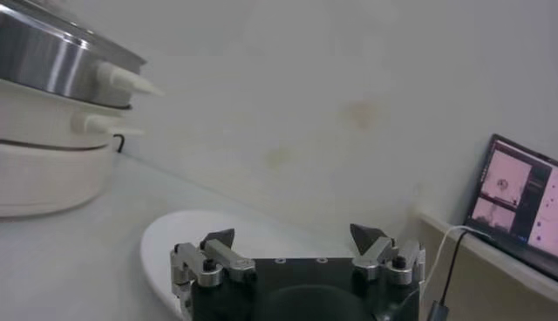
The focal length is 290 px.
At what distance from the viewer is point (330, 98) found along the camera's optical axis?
715 mm

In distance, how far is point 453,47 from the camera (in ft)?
2.363

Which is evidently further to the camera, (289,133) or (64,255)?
(289,133)

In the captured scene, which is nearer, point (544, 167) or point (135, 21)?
point (135, 21)

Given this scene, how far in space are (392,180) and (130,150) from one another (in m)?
0.663

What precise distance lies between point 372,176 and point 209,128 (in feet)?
1.408

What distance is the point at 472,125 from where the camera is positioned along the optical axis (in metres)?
0.741

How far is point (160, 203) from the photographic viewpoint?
51.8 cm

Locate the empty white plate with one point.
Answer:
(166, 244)

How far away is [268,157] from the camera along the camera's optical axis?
72.0 centimetres

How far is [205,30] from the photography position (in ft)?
2.259

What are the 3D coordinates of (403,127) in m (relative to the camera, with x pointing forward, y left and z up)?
(0.732, -0.312, 0.097)

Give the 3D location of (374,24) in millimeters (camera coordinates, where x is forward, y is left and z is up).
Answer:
(704, -230, 347)

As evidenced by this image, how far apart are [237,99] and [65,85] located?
17.11 inches

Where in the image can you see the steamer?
(51, 51)

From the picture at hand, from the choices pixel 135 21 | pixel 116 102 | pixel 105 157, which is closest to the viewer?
pixel 116 102

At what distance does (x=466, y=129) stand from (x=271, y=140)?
506 mm

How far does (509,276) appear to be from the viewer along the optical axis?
46.3 centimetres

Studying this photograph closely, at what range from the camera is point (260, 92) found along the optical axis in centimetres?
70.6
